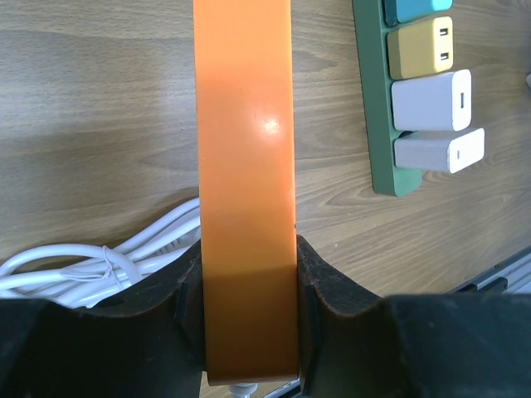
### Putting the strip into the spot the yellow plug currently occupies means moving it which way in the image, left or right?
right

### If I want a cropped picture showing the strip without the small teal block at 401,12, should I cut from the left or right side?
right

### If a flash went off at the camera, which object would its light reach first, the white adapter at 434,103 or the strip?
the strip

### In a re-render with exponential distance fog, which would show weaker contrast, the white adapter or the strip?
the white adapter

